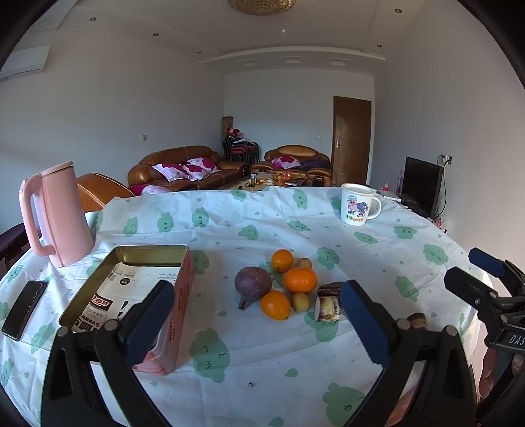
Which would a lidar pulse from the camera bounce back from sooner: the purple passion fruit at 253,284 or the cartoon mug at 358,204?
the purple passion fruit

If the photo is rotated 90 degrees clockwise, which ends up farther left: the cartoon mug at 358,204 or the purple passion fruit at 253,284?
the purple passion fruit

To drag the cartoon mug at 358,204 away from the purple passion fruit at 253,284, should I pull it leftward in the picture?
no

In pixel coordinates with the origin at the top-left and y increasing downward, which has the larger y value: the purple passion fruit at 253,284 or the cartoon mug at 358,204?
the purple passion fruit

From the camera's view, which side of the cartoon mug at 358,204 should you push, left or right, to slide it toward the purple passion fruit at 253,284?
right

